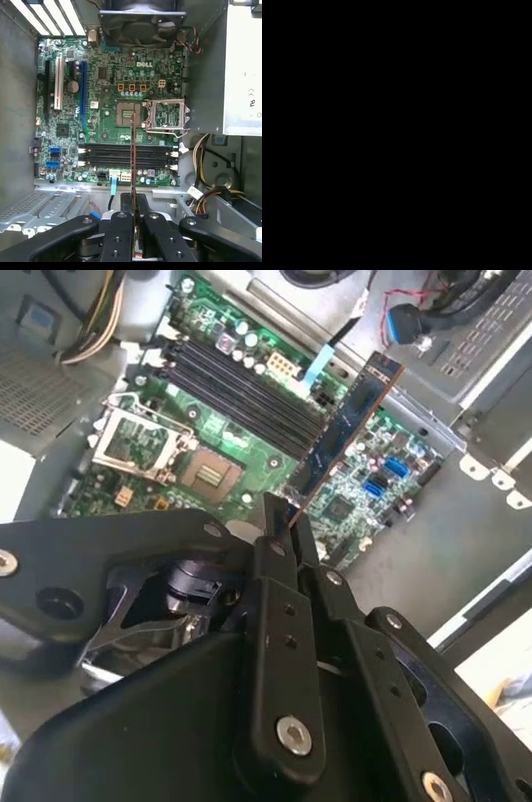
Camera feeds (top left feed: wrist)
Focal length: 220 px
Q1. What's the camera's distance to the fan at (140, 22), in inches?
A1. 9.6 inches

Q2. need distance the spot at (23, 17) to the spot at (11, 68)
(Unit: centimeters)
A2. 7.7 centimeters

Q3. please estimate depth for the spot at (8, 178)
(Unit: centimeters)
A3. 28.7 centimeters

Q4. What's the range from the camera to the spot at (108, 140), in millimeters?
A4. 364 millimeters

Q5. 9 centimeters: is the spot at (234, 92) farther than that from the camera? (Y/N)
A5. Y

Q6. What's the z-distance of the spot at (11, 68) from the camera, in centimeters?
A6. 28.7 centimeters

